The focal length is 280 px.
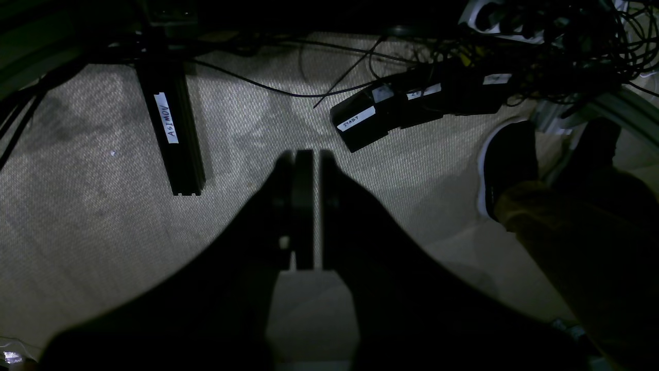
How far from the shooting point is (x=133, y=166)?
54.1cm

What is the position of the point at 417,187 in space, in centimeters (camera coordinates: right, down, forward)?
(22.8, 0.5, 71.0)

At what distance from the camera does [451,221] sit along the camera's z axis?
2.599 feet

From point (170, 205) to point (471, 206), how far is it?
0.751 meters

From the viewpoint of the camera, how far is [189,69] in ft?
1.571

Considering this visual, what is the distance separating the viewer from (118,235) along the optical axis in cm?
63.8

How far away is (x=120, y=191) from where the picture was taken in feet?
1.874

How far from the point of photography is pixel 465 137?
2.105 feet

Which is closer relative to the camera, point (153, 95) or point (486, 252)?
point (153, 95)

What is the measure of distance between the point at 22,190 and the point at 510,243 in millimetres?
1237

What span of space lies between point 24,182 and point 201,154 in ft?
1.094

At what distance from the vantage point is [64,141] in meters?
0.497

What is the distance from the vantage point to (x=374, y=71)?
0.530 meters

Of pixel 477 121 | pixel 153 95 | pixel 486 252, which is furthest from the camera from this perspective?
pixel 486 252

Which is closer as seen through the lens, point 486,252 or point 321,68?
point 321,68

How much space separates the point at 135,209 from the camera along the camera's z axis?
0.603 meters

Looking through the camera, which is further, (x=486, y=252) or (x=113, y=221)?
(x=486, y=252)

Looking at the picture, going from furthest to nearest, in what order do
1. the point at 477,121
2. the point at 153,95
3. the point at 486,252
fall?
the point at 486,252 > the point at 477,121 > the point at 153,95

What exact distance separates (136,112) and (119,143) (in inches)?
3.02

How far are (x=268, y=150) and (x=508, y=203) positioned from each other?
0.552 m

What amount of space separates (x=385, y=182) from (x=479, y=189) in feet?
0.850

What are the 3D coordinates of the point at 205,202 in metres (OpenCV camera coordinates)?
(-0.271, 0.037, 0.627)

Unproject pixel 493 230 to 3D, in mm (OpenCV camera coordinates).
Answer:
(495, 131, 837)
